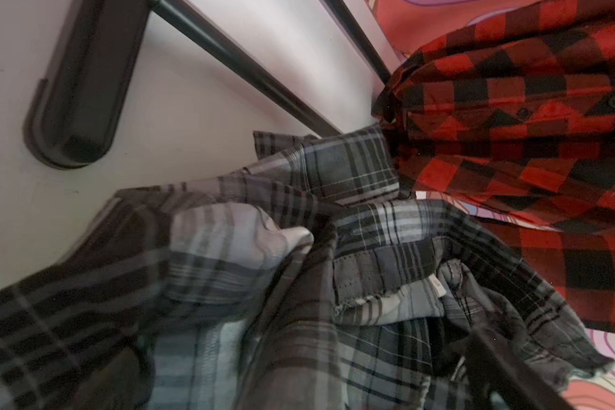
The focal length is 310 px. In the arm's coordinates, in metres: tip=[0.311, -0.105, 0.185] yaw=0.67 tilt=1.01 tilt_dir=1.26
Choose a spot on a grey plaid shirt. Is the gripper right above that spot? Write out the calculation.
Grey plaid shirt: pixel (252, 319)
Going straight down, the gripper lands at: (290, 357)
Gap right in the image: about 0.014 m (measured parallel to the ground, though from here the point appears left of the landing spot)
Gap up in the image: about -0.001 m
Image right, in the arm's axes = (cos(yaw), sin(yaw)) = (cos(0.67), sin(0.67)) = (0.784, 0.621)
Image up, in the arm's axes = (-sin(yaw), cos(yaw)) = (-0.621, 0.784)
Move = gap right * image right + gap up * image up = 0.014 * (0.784, 0.621) + (-0.001) * (-0.621, 0.784) = (0.012, 0.008) m
New position = tip + move = (0.311, -0.105) + (0.012, 0.008) = (0.323, -0.097) m
Length of the move = sqrt(0.012^2 + 0.008^2) = 0.014 m
Lined up (within 0.02 m)? 0.014 < 0.02, so yes
